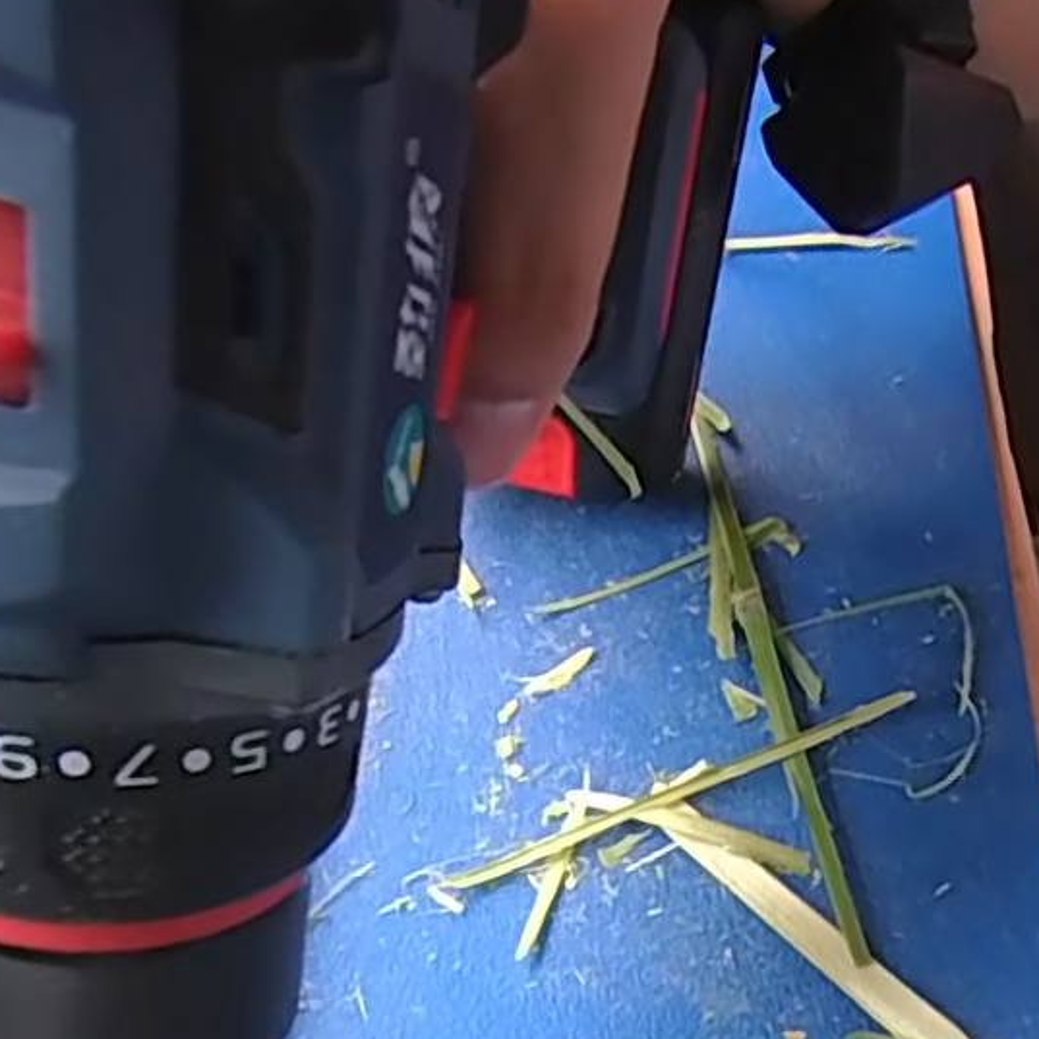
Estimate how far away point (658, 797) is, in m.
0.235
